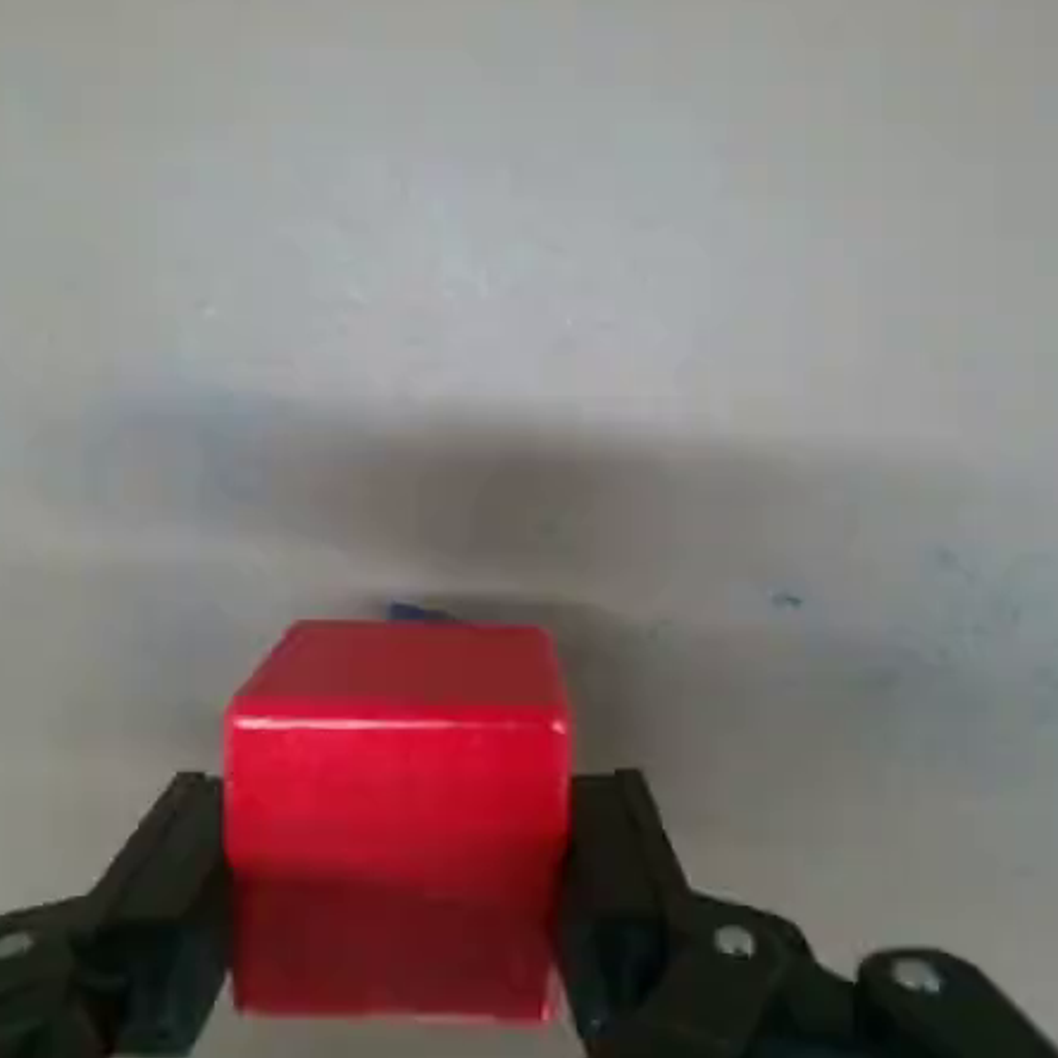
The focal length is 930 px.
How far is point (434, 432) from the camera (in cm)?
22.4
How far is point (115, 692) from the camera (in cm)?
23.7
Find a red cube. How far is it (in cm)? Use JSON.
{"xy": [396, 754], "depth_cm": 12.0}
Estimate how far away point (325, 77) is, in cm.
21.4
